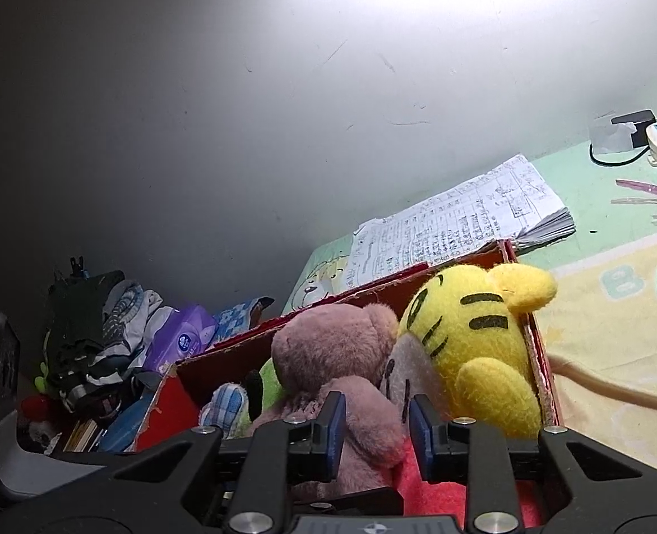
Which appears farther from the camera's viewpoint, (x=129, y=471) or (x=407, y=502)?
(x=407, y=502)

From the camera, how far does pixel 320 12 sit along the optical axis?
51.9cm

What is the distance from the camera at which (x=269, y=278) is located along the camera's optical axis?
81.2cm

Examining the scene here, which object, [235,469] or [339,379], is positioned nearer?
[235,469]

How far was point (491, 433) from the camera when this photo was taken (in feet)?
0.276

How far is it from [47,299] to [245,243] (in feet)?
2.397

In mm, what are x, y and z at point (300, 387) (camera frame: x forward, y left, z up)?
(205, 15, -60)

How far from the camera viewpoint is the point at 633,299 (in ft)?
0.908

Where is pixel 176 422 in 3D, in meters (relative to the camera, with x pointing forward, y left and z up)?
(0.319, 0.130, -0.126)

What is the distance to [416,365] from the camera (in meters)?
0.178

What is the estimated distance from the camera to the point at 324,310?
0.717 ft

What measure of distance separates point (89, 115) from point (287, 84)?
0.423 metres

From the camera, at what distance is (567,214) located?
389 mm

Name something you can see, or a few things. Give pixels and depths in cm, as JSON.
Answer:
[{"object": "yellow cloth", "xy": [656, 327], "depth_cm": 24.2}]

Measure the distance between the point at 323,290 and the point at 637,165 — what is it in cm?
45.9

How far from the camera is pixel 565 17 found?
1.414 ft

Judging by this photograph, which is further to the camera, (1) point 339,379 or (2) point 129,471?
(1) point 339,379

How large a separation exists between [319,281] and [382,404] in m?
0.443
